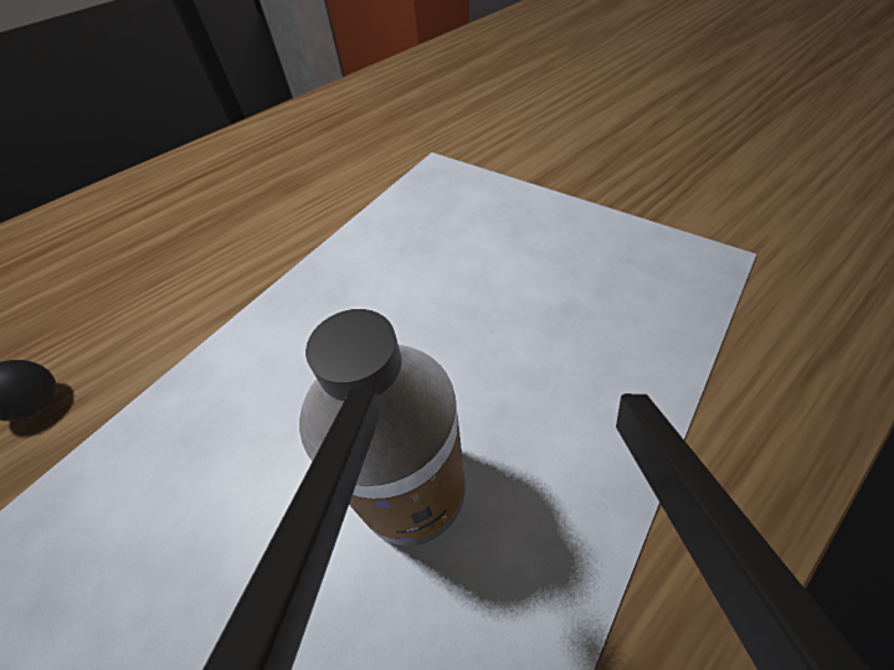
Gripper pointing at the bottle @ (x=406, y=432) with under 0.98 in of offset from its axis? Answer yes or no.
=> no
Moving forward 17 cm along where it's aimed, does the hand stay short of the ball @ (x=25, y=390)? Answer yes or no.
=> no
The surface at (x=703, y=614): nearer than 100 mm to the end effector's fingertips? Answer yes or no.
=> no
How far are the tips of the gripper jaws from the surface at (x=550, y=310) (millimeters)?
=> Around 225 mm to the surface at (x=550, y=310).
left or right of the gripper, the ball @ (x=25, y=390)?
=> Looks like left.
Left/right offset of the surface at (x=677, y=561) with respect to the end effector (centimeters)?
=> Probably 11 cm right.
